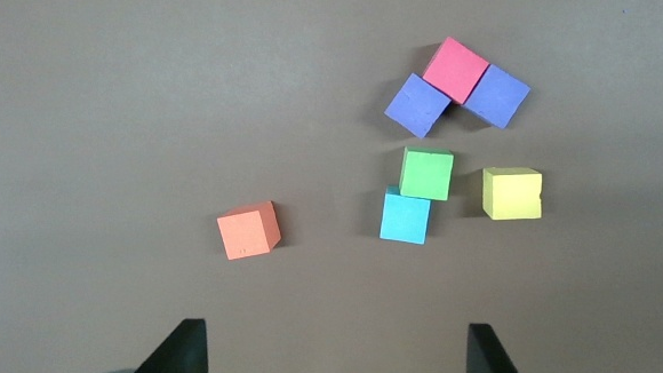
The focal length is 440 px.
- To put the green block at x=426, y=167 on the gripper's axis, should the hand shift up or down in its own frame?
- Move the gripper up.
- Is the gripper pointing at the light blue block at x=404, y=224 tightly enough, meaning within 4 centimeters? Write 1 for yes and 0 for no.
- 0
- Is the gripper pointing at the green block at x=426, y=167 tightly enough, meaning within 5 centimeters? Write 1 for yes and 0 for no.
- 0
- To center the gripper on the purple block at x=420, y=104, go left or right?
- The purple block at x=420, y=104? right.
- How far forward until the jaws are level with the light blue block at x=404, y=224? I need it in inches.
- 16.5 inches or so.
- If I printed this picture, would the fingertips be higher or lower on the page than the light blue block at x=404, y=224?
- In the picture, the fingertips appear lower than the light blue block at x=404, y=224.
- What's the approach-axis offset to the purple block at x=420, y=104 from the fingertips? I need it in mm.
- The purple block at x=420, y=104 is 403 millimeters ahead.
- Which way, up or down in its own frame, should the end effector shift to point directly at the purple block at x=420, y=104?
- It's up in the gripper's frame.
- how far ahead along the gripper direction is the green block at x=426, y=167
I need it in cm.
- It's 40.9 centimeters.
